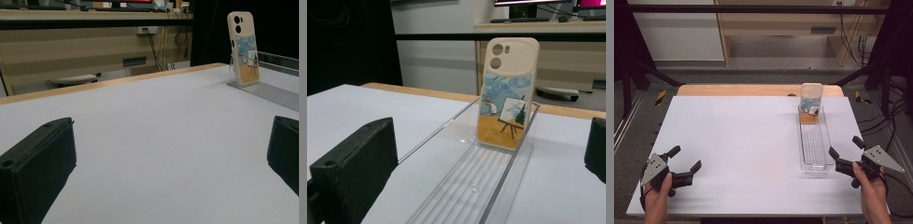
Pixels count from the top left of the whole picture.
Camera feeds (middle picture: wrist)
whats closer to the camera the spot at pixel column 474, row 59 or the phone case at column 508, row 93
the phone case at column 508, row 93

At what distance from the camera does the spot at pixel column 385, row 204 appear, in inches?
9.5 inches

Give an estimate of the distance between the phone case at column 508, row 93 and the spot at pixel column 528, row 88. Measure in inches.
1.2 inches

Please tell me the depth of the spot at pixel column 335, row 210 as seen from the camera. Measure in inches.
2.5 inches

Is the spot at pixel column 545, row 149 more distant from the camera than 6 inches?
yes

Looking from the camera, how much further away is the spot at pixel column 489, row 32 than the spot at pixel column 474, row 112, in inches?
42.0 inches

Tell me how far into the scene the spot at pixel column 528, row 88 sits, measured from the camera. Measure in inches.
11.2 inches

